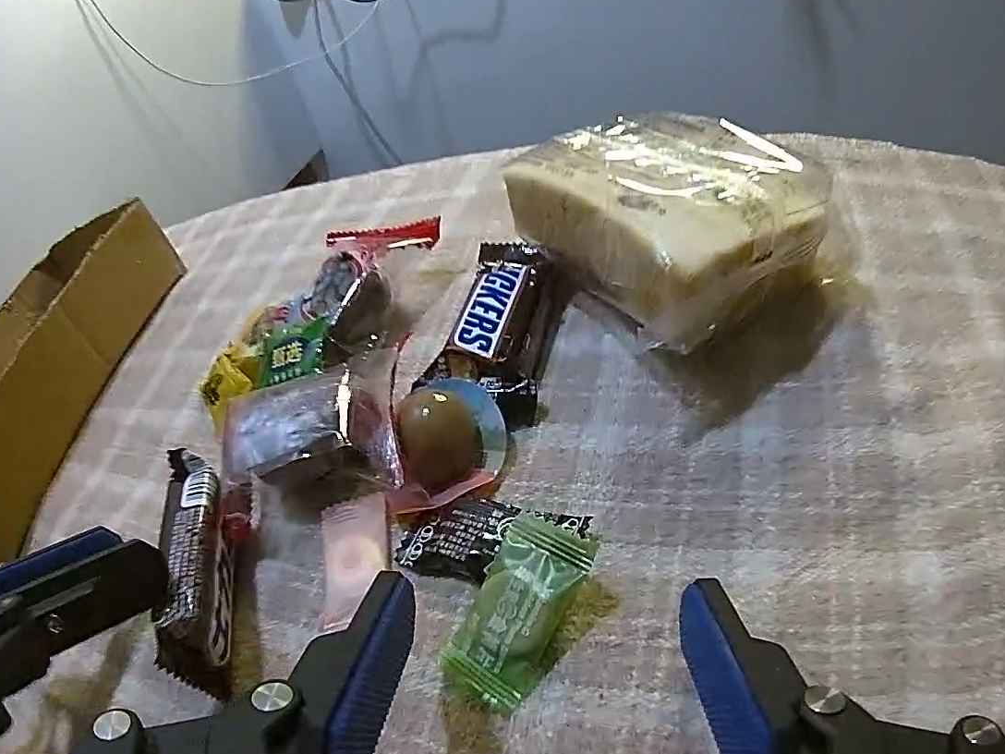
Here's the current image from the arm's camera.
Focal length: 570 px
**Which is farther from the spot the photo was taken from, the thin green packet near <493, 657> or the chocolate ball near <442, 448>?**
That's the chocolate ball.

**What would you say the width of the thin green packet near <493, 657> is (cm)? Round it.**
That'd be about 2 centimetres.

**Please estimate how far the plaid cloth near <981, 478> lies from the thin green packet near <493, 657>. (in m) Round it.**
Looks like 0.15 metres.

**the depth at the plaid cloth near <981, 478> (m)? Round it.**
Estimated at 0.13 metres.

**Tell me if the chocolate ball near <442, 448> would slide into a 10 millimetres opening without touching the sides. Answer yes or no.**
No

